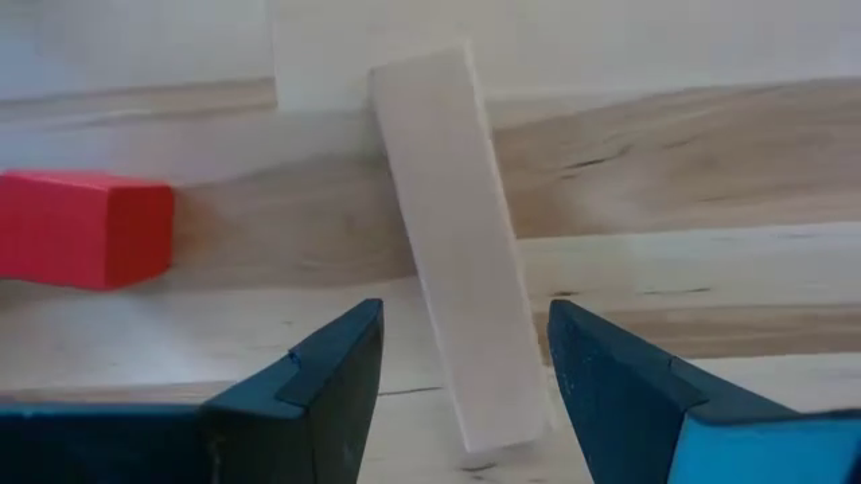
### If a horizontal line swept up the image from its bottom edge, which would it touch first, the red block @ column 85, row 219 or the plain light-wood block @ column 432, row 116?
the red block

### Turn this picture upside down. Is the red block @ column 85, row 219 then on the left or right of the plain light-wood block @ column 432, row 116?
right

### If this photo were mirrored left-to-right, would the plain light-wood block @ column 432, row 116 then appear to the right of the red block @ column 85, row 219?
no

